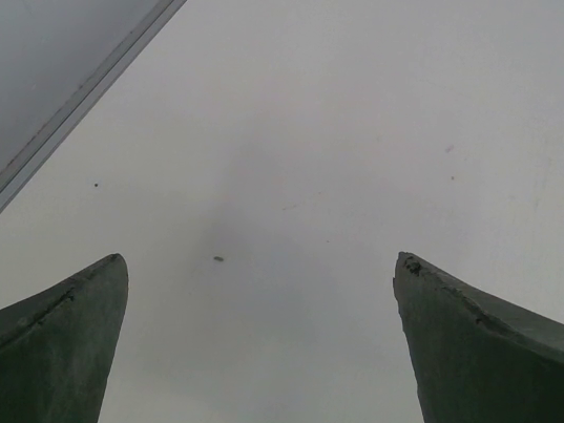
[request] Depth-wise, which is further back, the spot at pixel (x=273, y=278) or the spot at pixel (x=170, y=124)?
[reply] the spot at pixel (x=170, y=124)
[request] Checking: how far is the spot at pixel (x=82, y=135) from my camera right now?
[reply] 300 millimetres
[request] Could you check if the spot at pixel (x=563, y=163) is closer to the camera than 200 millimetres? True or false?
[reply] false
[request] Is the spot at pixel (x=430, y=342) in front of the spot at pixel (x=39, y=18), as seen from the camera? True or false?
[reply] true
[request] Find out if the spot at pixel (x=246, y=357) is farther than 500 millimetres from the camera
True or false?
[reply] false
